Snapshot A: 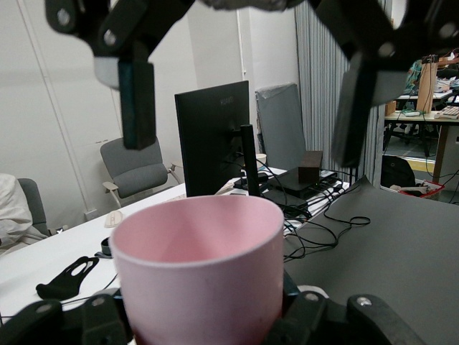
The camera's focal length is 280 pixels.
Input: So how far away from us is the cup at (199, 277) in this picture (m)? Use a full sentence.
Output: The estimated depth of the cup at (199, 277) from the camera is 0.09 meters.
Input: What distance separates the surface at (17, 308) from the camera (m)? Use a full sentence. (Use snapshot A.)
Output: In camera coordinates, the surface at (17, 308) has a depth of 0.70 meters.
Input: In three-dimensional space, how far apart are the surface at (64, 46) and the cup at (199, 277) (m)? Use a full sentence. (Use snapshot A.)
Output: The estimated distance from the cup at (199, 277) to the surface at (64, 46) is 2.30 meters.
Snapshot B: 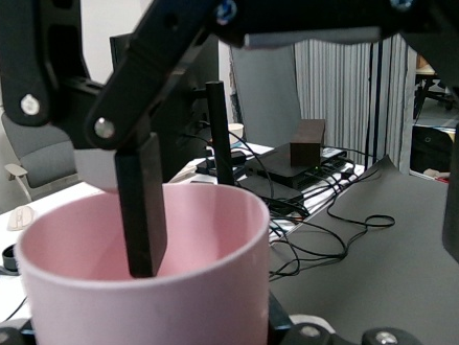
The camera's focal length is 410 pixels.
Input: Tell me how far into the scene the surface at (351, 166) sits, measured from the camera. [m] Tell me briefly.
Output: The surface at (351, 166) sits 1.18 meters from the camera.
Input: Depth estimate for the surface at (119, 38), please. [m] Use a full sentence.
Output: In this image, the depth of the surface at (119, 38) is roughly 0.65 meters.
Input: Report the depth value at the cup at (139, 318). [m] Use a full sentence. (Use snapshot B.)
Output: In camera coordinates, the cup at (139, 318) has a depth of 0.08 meters.
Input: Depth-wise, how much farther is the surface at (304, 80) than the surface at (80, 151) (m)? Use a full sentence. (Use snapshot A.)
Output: Taking the surface at (80, 151) as the reference, the surface at (304, 80) is farther away by 0.34 meters.
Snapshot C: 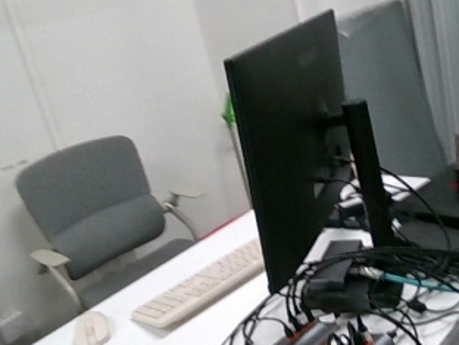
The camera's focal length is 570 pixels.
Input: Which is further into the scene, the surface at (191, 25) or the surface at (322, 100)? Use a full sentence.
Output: Between the surface at (191, 25) and the surface at (322, 100), the one lying at greater depth is the surface at (191, 25).
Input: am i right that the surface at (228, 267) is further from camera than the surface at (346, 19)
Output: No.
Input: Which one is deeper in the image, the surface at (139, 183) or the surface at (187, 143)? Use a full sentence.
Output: Between the surface at (187, 143) and the surface at (139, 183), the object deeper in the scene is the surface at (187, 143).
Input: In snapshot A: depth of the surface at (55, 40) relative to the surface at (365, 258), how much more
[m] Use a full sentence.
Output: The front-to-back separation from the surface at (365, 258) back to the surface at (55, 40) is 1.11 meters.
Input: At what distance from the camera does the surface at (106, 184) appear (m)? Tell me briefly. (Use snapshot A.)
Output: The surface at (106, 184) sits 1.92 meters from the camera.
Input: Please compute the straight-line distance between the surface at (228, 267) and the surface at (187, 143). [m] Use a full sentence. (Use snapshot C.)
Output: The Euclidean distance from the surface at (228, 267) to the surface at (187, 143) measures 1.52 meters.
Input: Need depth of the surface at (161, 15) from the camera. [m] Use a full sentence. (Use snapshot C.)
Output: The estimated depth of the surface at (161, 15) from the camera is 2.53 meters.
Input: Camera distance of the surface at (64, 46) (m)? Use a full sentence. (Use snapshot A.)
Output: Along the camera's viewing axis, the surface at (64, 46) is 1.87 meters out.
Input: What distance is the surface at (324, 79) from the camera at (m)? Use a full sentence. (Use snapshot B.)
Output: The photo places the surface at (324, 79) at a depth of 2.44 meters.
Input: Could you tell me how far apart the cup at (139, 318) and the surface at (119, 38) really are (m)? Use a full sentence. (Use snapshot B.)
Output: A string stretched from the cup at (139, 318) to the surface at (119, 38) would measure 0.64 meters.
